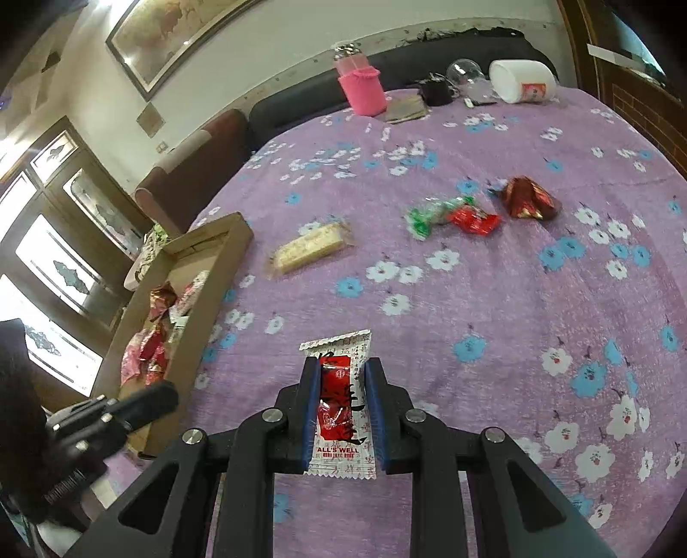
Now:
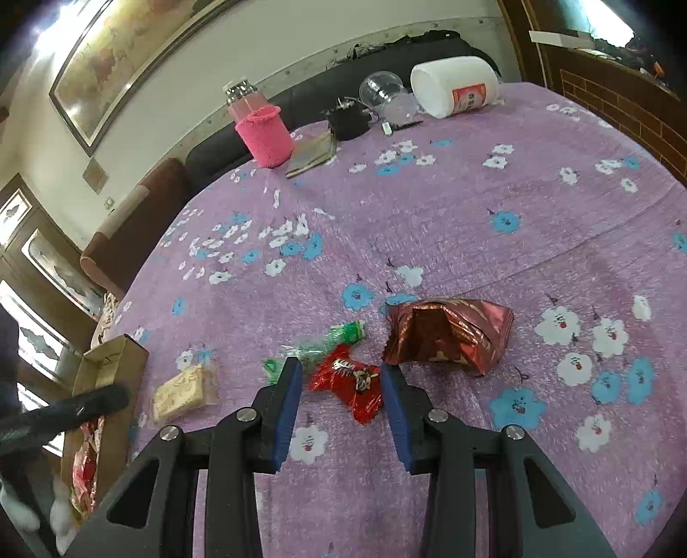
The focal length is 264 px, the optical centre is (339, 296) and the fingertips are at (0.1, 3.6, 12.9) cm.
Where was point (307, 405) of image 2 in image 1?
[440, 239]
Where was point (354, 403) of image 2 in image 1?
[478, 229]
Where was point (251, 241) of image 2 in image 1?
[367, 158]
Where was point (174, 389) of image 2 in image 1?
[306, 242]
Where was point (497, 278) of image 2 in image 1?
[550, 189]
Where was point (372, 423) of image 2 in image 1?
[492, 240]
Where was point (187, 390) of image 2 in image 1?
[324, 238]
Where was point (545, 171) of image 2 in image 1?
[582, 146]
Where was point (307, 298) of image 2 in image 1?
[429, 186]
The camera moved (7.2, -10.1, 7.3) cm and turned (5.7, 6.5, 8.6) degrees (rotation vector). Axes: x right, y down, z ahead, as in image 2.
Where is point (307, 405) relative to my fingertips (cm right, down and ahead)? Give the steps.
Match in image 1: (440, 239)
Lens distortion: too large to triangulate
Depth by eye ≈ 14.2 cm
Right of the camera ≈ -1.8 cm
Down from the camera ≈ 6.3 cm
From the fingertips = (right, down, depth) - fingertips = (-1.8, 6.3, 14.2) - (0.1, 3.6, 12.9) = (-1.9, 2.7, 1.3) cm
Between the fingers? no
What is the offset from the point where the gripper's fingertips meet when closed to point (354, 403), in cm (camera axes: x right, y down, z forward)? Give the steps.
Match in image 1: (478, 229)
Lens distortion: too large to triangulate
Depth by eye ≈ 12.3 cm
Right of the camera ≈ 0.7 cm
Down from the camera ≈ 5.3 cm
From the fingertips = (right, down, depth) - fingertips = (0.7, 5.3, 12.3) - (0.1, 3.6, 12.9) = (0.6, 1.7, -0.6) cm
Between the fingers? maybe
